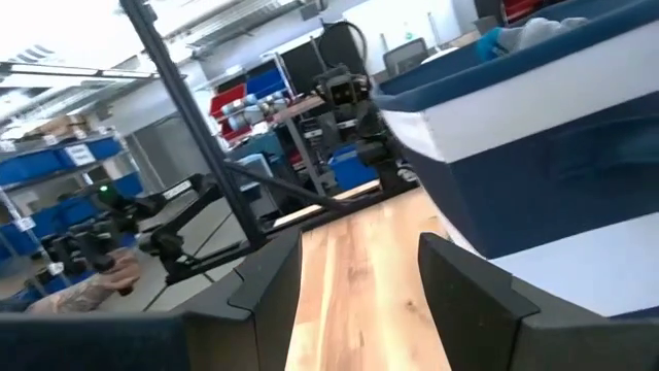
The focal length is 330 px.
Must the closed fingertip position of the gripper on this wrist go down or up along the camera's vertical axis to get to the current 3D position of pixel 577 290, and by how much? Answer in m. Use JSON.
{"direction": "down", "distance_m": 0.040}

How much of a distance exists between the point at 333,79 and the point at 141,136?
5363 millimetres

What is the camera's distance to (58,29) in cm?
380.9

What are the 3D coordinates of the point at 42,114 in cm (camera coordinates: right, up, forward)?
(-398.8, 101.4, 457.7)

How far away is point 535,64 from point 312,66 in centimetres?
445.4

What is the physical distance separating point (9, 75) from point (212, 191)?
4.86 metres

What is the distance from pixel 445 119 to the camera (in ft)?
0.53

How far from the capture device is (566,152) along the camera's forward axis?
0.16 meters

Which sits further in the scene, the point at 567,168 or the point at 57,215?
the point at 57,215

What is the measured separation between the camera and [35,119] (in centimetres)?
449.1

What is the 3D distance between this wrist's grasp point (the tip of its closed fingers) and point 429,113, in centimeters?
8.4

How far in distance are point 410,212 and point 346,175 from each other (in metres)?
1.76

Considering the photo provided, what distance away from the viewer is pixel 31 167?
140.63 inches

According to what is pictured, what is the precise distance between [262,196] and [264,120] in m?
0.67

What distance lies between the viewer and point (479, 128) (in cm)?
16.2

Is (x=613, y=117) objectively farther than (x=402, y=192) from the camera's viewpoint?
No

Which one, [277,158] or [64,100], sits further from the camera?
[64,100]

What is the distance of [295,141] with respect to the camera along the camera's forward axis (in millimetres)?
2926

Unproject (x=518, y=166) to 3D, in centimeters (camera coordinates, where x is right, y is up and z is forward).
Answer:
(9.5, 1.1, 16.7)

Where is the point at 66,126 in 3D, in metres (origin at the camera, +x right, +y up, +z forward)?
(-3.627, 0.849, 4.536)

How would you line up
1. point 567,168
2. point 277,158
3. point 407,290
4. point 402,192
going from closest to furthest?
point 567,168
point 407,290
point 402,192
point 277,158

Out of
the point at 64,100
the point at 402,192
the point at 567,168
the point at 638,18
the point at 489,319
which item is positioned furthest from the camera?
the point at 64,100

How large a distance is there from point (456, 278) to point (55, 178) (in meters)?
4.92

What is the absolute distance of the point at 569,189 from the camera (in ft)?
0.56

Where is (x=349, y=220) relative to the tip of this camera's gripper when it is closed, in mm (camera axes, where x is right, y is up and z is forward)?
(34, -56, 670)

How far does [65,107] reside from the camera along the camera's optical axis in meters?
4.73

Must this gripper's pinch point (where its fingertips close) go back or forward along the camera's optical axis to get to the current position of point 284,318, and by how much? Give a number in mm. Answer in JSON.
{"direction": "back", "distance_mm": 28}
